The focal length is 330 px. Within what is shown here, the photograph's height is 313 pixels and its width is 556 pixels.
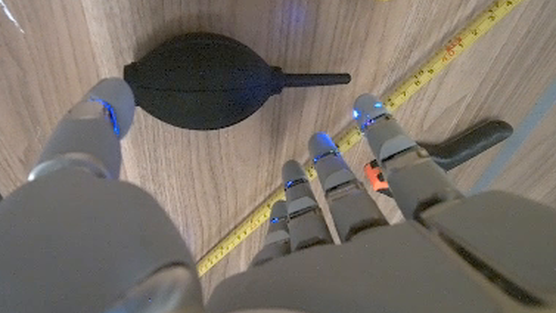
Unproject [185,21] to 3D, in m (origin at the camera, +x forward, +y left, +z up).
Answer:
(0.192, 0.057, 0.075)

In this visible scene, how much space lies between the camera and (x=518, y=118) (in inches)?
12.90

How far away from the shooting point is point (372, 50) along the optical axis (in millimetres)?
241

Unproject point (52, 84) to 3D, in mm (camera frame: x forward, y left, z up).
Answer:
(194, 148, 43)

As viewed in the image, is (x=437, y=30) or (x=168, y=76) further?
(x=437, y=30)

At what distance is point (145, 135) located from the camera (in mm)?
239

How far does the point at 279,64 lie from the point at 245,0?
0.05 m

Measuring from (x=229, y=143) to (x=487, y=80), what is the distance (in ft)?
0.68

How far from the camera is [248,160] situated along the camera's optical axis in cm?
28.3

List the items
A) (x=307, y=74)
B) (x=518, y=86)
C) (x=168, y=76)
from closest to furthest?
(x=168, y=76) < (x=307, y=74) < (x=518, y=86)

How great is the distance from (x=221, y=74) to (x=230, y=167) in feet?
0.38

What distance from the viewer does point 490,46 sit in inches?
10.42

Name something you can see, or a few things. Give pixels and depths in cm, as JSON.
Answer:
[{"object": "pipette", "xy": [201, 83], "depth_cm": 17.9}]

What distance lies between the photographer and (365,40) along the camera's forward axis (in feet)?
0.77

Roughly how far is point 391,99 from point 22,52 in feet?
0.81

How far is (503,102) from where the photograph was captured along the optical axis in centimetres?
30.8

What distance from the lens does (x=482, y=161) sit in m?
0.36

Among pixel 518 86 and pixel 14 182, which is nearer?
pixel 14 182
